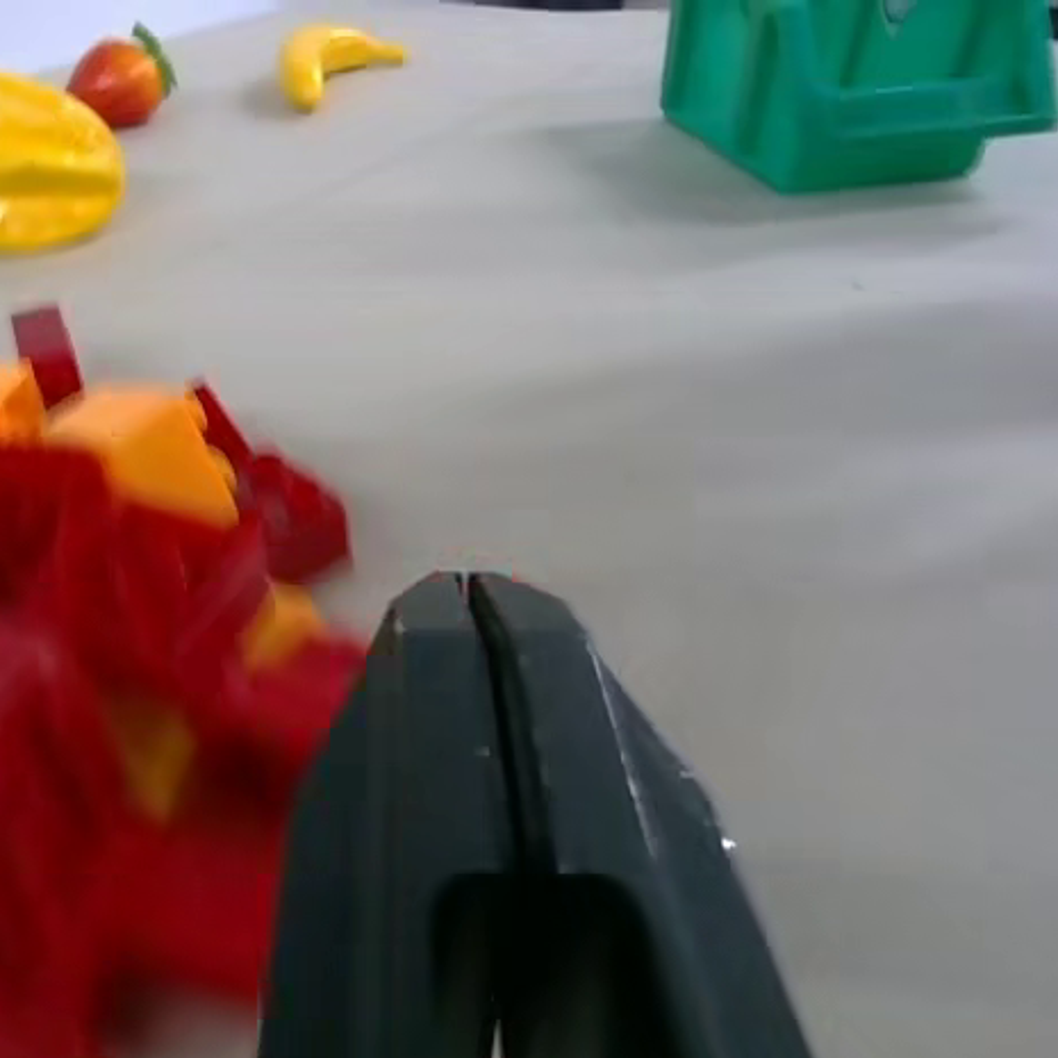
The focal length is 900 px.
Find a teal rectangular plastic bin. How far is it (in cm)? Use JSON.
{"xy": [820, 96], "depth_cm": 37.1}
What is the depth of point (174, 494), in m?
0.18
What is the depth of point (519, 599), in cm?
8.2
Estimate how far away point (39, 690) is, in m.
0.12
